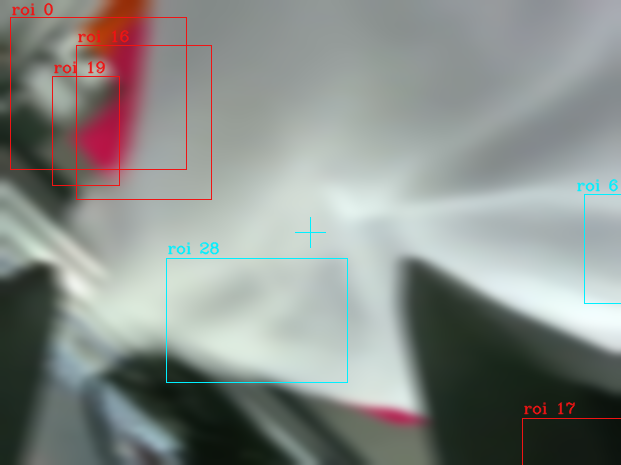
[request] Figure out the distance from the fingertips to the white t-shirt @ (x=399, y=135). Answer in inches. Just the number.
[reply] 2.6
